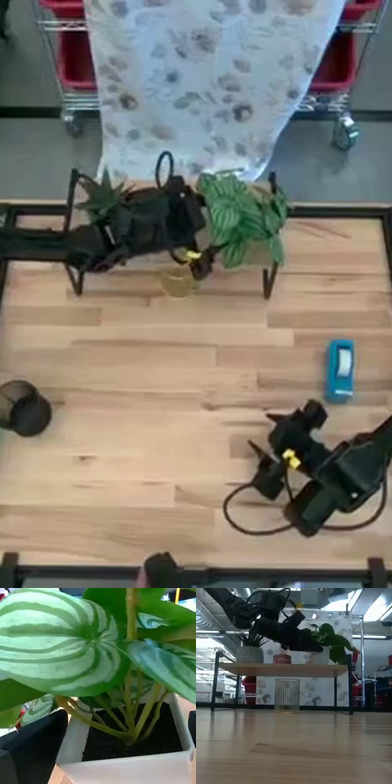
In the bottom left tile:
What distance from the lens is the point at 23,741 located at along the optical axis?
6.7cm

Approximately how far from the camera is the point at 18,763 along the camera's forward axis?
2.41 inches

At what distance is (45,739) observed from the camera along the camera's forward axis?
79 mm

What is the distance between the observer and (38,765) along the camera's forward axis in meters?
0.07

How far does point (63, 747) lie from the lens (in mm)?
92

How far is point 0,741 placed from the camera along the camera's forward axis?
6.7cm

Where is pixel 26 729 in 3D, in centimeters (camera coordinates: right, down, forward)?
(-3.0, 1.9, 7.7)

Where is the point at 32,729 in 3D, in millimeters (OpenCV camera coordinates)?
(-27, 19, 77)

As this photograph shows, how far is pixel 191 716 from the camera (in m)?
0.10

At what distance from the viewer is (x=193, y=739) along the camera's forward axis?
0.10 metres

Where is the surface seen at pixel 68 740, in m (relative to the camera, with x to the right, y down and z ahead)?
(-0.016, 0.029, 0.096)

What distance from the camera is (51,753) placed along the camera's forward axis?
8.5 centimetres
